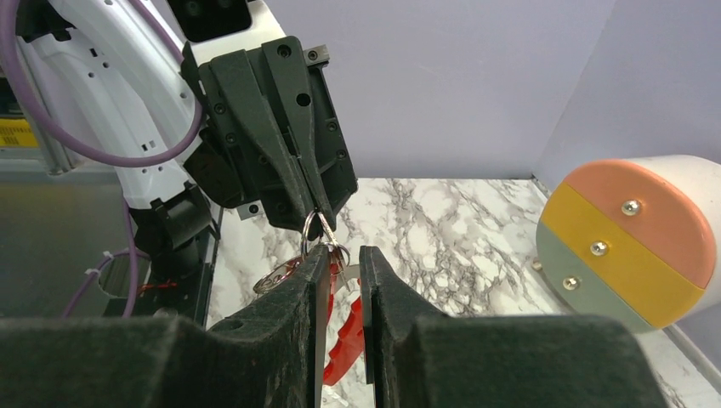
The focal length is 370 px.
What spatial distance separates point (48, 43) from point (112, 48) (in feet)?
0.28

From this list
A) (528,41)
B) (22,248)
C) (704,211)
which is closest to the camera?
(704,211)

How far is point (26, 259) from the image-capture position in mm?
524

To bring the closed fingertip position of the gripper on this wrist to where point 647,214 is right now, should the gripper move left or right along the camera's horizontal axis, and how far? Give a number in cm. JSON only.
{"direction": "right", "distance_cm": 36.4}

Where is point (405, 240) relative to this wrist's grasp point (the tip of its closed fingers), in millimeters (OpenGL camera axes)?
(83, -43, -521)

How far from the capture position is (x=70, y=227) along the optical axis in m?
0.58

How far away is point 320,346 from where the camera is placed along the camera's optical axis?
10.9 cm

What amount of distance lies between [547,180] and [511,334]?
97.1 centimetres

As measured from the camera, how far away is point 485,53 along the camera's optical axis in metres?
0.73

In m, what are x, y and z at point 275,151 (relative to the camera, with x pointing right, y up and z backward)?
(-0.043, 0.027, -0.181)

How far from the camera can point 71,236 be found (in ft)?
1.86

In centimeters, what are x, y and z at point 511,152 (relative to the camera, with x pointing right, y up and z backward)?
(36.1, 13.1, -89.5)

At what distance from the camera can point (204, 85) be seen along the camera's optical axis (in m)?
0.20

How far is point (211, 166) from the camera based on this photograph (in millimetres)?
326

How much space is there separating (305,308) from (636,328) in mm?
571

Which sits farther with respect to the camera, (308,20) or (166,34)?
(308,20)

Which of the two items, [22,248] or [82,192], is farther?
[82,192]

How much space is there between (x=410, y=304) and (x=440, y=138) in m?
0.78

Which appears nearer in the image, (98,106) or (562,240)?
(98,106)

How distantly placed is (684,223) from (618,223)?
0.07 metres

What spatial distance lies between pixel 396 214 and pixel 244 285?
1.035 ft

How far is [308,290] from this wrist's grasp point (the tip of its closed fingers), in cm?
5.3

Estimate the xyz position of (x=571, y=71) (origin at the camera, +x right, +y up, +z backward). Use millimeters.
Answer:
(449, 290, -785)

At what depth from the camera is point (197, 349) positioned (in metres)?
0.04

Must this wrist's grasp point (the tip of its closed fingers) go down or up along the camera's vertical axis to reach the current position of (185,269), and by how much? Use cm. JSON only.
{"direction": "down", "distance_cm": 7.1}

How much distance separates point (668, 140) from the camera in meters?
0.61

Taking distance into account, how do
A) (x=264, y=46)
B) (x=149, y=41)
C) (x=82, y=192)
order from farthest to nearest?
1. (x=82, y=192)
2. (x=149, y=41)
3. (x=264, y=46)
